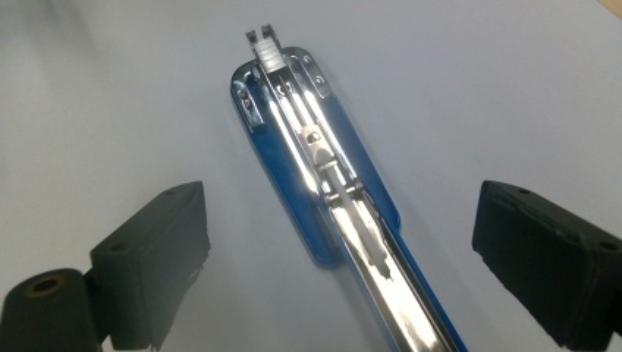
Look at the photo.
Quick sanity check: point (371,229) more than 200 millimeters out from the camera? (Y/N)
N
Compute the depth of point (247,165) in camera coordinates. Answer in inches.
The depth is 7.3 inches.
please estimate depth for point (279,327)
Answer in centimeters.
Depth: 15.1 centimeters.
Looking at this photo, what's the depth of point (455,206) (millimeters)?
I'd say 166 millimeters.
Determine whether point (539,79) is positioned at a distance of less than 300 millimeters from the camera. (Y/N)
Y
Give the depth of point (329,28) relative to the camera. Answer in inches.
8.8 inches or so.
